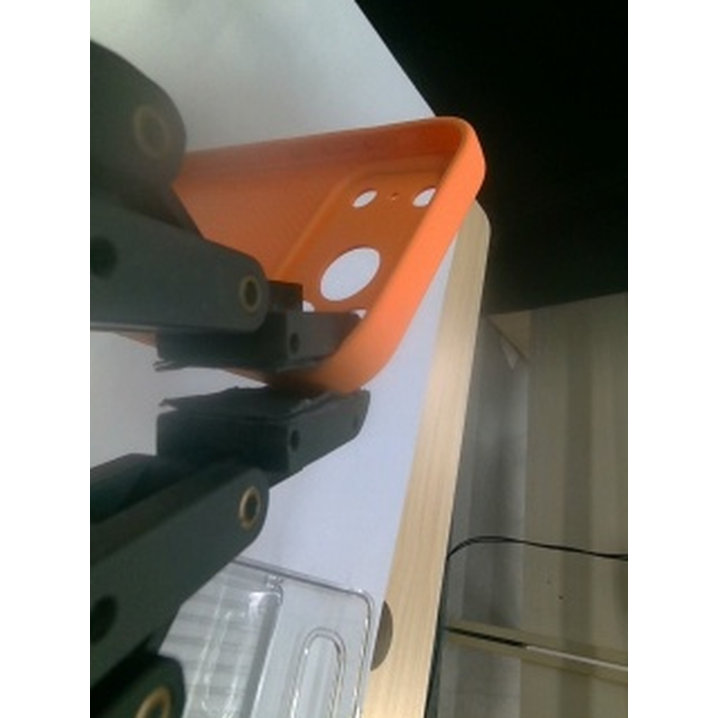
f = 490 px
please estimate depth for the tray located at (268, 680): The image puts the tray located at (268, 680) at a depth of 287 mm.
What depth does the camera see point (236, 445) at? Point (236, 445) appears at a camera distance of 79 mm.
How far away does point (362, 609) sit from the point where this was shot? The camera sees point (362, 609) at a depth of 264 mm.
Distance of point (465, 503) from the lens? Judging by eye, point (465, 503) is 1713 mm from the camera.
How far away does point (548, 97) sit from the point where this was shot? Point (548, 97) sits 1063 mm from the camera.
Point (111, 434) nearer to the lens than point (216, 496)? no
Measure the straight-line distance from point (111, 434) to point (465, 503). The straight-line distance between point (111, 434) and point (465, 503) is 1609 mm.
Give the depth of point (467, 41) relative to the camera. Point (467, 41) lies at roughly 947 mm from the camera.
